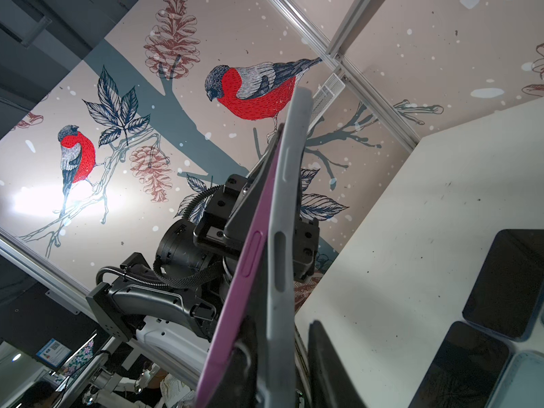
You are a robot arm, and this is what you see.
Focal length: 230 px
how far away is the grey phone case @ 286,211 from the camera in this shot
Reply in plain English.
I'd say 0.094m.
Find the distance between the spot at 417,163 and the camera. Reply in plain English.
0.679m or so.
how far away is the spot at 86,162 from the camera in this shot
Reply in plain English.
The camera is 0.693m from the spot at 86,162.
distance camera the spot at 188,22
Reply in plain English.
0.719m or so.
